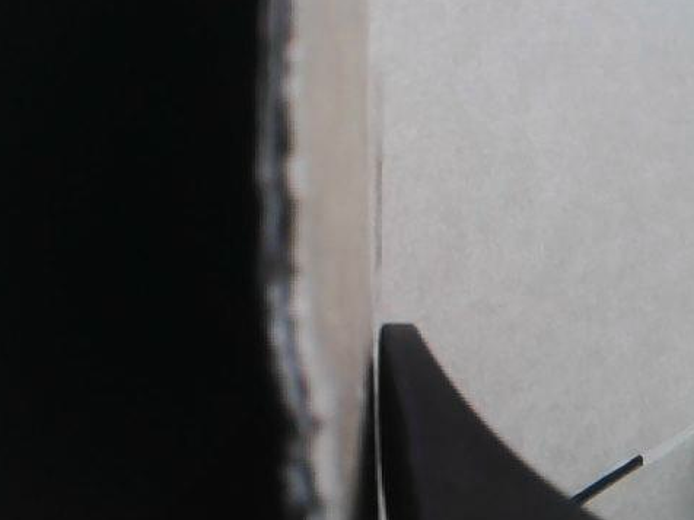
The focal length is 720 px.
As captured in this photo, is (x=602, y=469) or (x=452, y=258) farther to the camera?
(x=602, y=469)

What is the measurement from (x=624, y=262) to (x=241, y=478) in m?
0.173

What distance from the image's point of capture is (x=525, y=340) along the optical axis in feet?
0.660

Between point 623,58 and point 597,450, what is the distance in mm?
123

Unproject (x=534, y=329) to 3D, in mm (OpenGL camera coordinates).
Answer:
(52, -19, -202)

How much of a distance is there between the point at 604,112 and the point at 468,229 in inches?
2.22

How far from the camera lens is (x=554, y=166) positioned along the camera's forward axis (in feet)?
0.622

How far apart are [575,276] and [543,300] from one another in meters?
0.014

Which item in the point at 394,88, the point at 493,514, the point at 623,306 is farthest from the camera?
the point at 623,306

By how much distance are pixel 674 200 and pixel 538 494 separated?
182mm

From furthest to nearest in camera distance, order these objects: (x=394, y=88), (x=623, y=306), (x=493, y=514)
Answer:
(x=623, y=306) → (x=394, y=88) → (x=493, y=514)

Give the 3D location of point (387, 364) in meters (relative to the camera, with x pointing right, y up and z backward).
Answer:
(0.006, -0.015, -0.103)

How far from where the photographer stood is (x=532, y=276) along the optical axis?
7.71 inches

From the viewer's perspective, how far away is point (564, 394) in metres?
0.219

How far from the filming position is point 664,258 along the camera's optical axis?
23.3 centimetres

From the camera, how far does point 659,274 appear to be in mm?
234

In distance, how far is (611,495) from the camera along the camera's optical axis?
0.249 m

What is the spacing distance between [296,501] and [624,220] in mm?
170

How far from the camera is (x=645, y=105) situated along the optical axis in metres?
0.206

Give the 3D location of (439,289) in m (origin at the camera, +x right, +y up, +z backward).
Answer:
(0.022, -0.007, -0.176)

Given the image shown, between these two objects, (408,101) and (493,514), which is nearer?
(493,514)

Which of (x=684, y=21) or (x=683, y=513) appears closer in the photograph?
(x=684, y=21)

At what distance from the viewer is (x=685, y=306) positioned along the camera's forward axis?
0.816 feet
